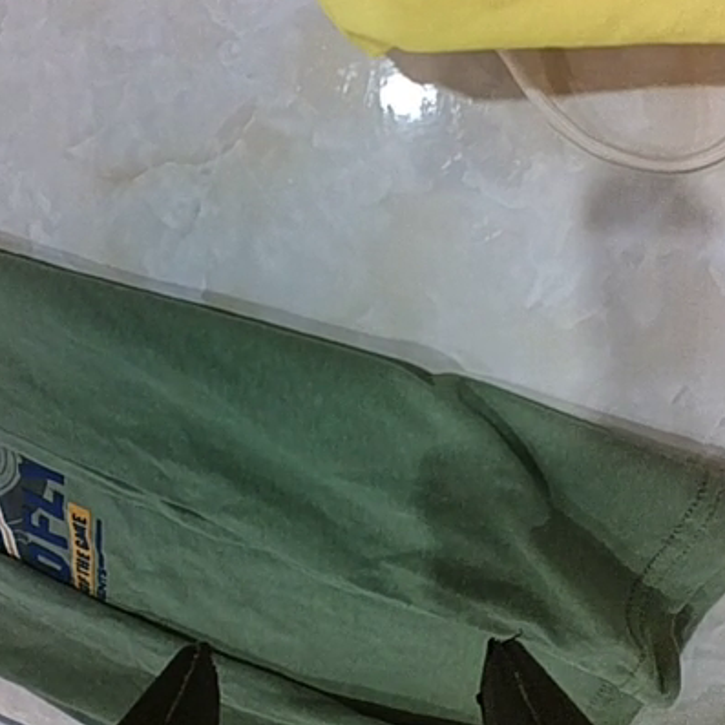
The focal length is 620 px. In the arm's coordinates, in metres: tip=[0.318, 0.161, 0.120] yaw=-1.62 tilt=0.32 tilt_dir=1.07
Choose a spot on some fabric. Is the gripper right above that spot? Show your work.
Fabric: at (342, 515)
Going straight down, the gripper lands at: (442, 427)
Offset right in the picture ≈ -0.032 m
Offset up in the picture ≈ -0.035 m
Picture right, in the arm's axes = (cos(yaw), sin(yaw)) = (cos(-1.62), sin(-1.62)) = (-0.049, -0.999)
Picture up, in the arm's axes = (-sin(yaw), cos(yaw)) = (0.999, -0.049)
Move = offset right × picture right + offset up × picture up = -0.032 × (-0.049, -0.999) + (-0.035) × (0.999, -0.049) = (-0.033, 0.034) m
Target = tip + move = (0.318, 0.161) + (-0.033, 0.034) = (0.285, 0.195) m
Length of the move = √((-0.033)² + 0.034²) = 0.047 m
Lined up (within 0.02 m)? 0.047 ≥ 0.02, so no
